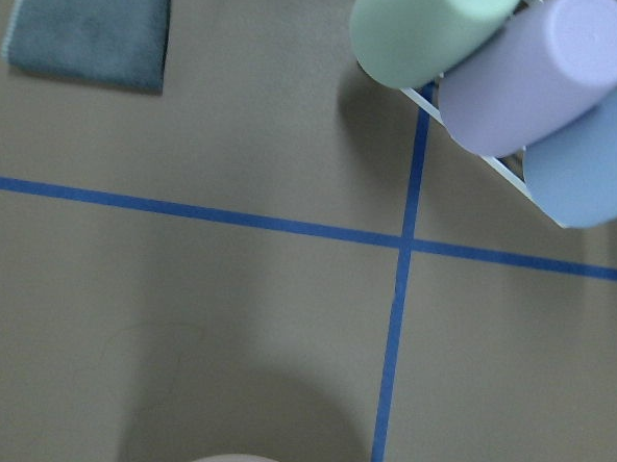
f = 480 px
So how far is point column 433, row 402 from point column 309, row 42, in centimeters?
31.3cm
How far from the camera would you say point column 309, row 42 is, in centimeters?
40.0cm
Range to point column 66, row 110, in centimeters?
39.4cm
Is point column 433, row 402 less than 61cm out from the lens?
yes
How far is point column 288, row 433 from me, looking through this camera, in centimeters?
38.7cm
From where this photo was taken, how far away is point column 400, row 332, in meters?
0.392m
